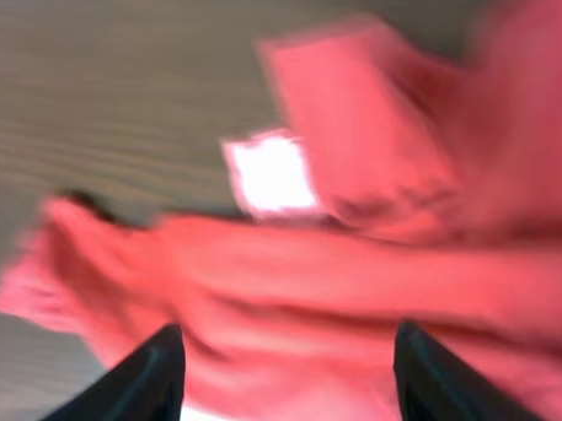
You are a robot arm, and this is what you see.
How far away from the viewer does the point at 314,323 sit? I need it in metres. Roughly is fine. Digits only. 0.34
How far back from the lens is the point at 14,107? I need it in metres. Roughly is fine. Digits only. 0.37
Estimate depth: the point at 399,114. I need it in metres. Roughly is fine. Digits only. 0.34
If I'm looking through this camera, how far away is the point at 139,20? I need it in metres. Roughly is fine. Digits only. 0.36
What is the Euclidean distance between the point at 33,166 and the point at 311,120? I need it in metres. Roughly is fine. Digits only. 0.26
